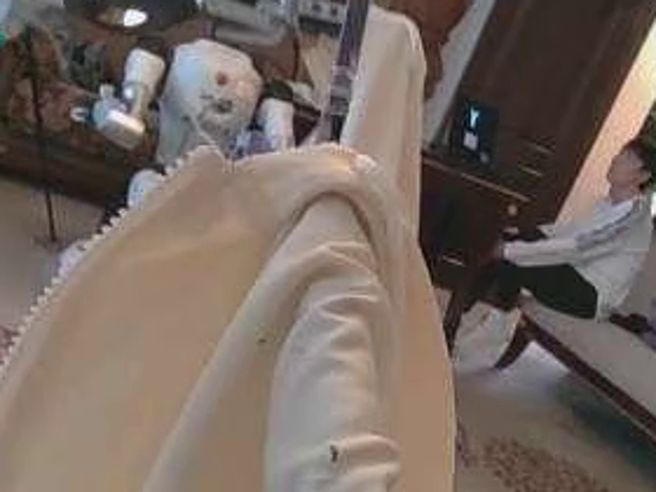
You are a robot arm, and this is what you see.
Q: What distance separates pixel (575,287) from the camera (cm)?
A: 409.7
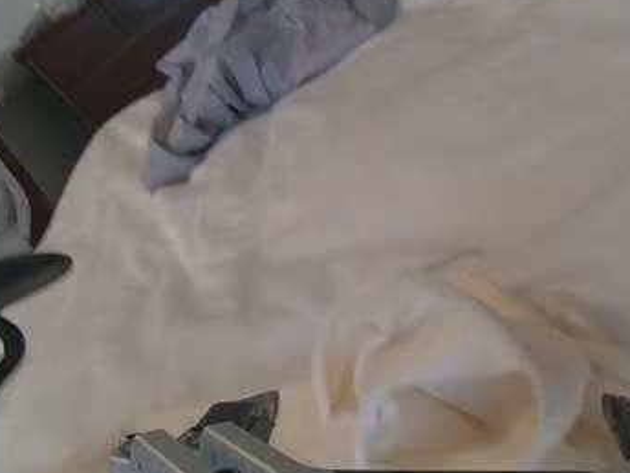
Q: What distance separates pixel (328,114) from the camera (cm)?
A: 75.3
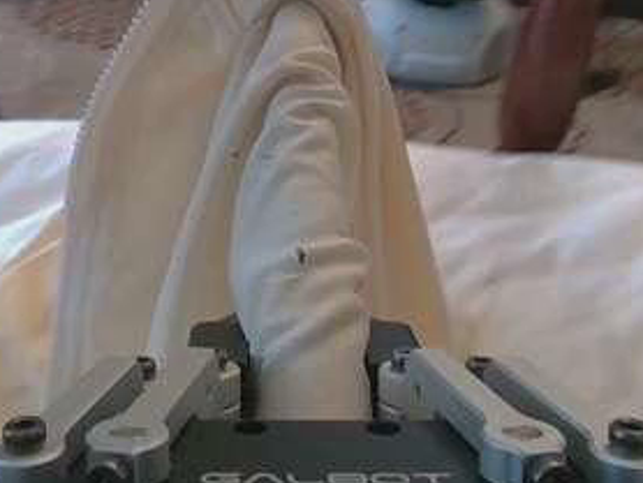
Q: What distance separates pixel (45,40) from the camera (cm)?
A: 247.1
